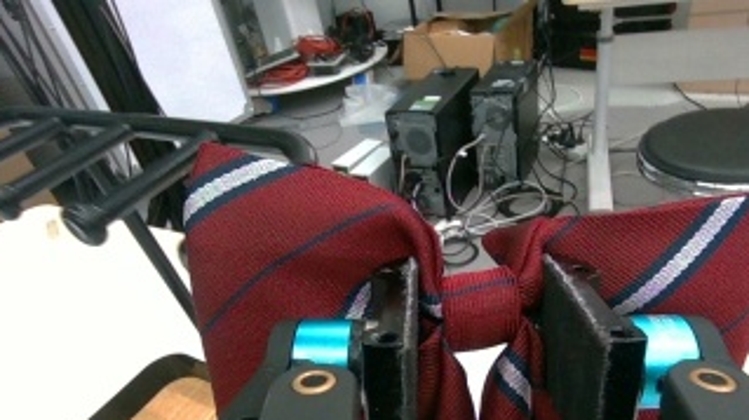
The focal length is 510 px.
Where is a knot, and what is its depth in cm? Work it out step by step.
Position in the image: (480, 294)
Endpoints: (475, 273), (489, 347)
Size in the image = sqrt((489 - 475)**2 + (347 - 273)**2) = 75 px
True size ~ 1.5 cm
Distance = focal length * true size / size in the image = 510 * 1.5 / 75 = 10.2 cm
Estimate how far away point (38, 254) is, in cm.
51.4
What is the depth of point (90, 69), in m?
1.172
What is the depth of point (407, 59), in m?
2.466
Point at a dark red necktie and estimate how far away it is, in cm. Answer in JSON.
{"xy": [297, 228], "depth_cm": 9.7}
